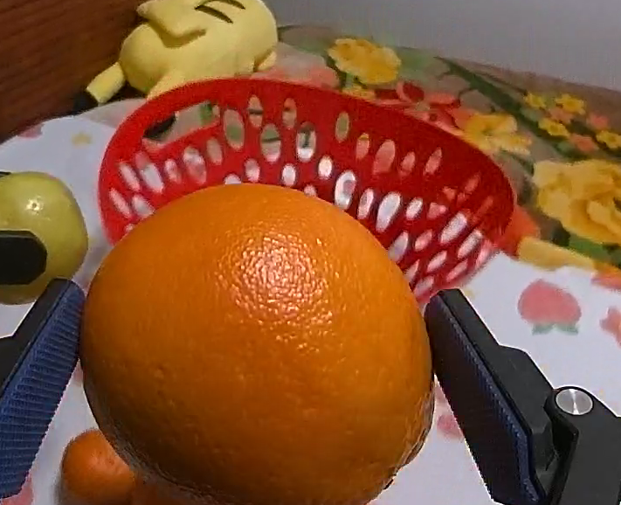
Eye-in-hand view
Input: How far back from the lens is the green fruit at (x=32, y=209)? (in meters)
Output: 0.172 meters
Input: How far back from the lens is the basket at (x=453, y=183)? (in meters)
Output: 0.349 meters
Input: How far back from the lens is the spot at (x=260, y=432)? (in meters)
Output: 0.090 meters
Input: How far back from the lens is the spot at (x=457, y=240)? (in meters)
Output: 0.331 meters
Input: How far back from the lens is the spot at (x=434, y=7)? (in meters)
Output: 1.940 meters
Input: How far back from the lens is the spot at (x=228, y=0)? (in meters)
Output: 1.117 meters
